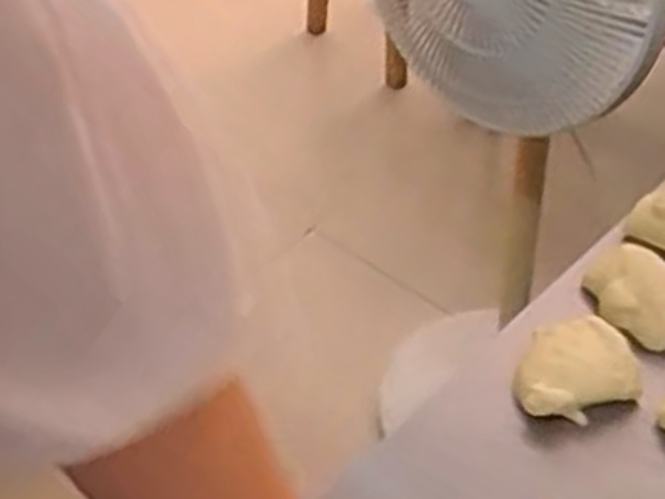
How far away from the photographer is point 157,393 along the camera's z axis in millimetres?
381

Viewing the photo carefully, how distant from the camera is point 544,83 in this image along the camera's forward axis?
1.026 meters

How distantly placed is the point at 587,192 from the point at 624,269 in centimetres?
110.7

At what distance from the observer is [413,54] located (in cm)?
113.3

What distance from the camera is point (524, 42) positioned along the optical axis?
1.021 metres

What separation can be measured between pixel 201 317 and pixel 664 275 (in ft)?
1.203

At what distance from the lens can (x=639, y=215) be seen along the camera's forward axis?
0.706 metres

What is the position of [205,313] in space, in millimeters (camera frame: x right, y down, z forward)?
(-44, 22, 382)

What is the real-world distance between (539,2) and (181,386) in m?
0.710

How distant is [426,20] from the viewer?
1.100 m

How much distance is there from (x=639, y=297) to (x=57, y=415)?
1.285 ft

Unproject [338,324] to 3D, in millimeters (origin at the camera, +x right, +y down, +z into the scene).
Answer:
(10, 116, 1691)

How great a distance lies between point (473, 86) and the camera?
1.081 metres

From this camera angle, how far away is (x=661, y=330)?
0.631 metres

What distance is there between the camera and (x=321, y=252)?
175.6cm

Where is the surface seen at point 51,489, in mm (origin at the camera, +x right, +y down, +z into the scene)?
(-338, 288, 1329)
